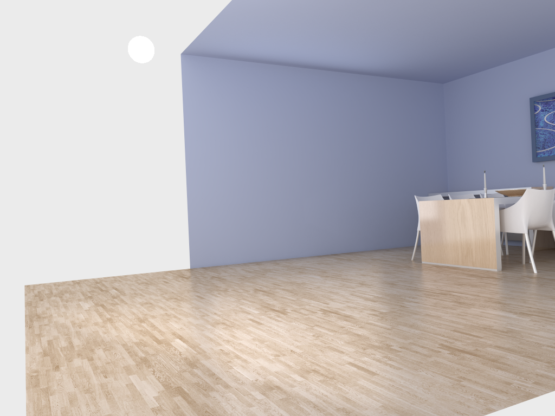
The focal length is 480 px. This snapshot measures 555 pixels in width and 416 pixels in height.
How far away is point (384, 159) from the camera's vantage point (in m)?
7.53

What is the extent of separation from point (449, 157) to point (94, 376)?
7.22 metres

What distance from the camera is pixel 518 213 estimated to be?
4621 millimetres

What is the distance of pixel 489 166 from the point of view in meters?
7.43

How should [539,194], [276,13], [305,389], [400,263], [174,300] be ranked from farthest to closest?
1. [400,263]
2. [276,13]
3. [539,194]
4. [174,300]
5. [305,389]

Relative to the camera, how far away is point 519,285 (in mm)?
3888

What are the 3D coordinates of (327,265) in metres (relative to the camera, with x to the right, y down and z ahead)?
(0.59, 0.69, 5.76)

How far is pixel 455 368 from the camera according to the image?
2.03 m

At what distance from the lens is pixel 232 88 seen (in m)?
6.35

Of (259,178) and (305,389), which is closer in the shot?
(305,389)

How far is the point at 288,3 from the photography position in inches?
184

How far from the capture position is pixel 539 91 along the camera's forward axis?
668 cm

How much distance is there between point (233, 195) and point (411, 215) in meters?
3.12

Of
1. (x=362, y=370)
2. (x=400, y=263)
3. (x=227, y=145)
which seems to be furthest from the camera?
(x=227, y=145)

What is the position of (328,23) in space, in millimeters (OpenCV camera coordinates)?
(557, -2011, 5223)

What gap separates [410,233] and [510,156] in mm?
1873

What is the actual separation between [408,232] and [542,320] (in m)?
5.04

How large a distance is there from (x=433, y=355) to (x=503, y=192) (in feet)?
12.9

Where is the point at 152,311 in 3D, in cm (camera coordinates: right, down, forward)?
(-91, 75, 348)

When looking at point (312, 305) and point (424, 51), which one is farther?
point (424, 51)

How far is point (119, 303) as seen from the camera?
12.7ft

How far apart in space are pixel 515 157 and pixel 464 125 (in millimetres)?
1087

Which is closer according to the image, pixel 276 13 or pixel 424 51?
pixel 276 13
